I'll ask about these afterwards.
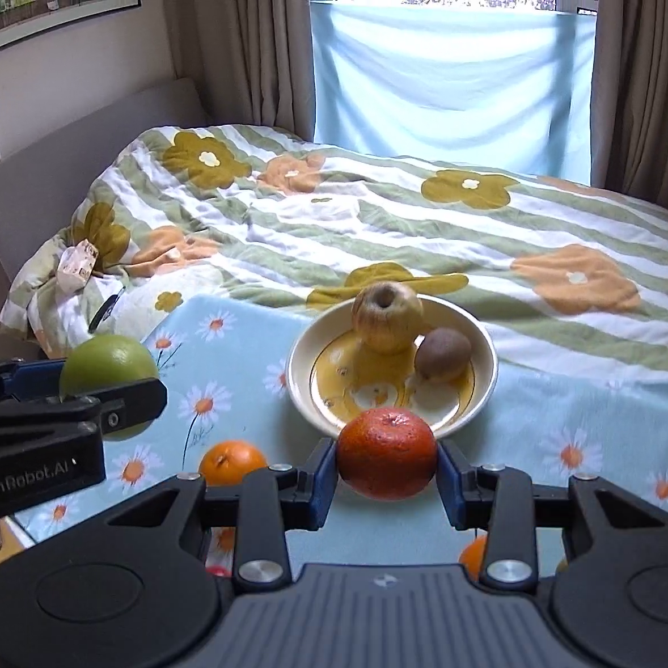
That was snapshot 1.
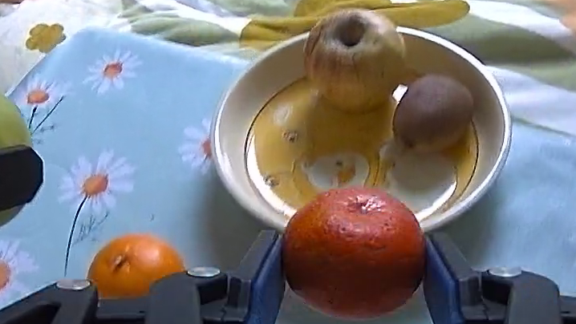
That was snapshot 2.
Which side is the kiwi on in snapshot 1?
right
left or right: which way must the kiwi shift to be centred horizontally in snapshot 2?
left
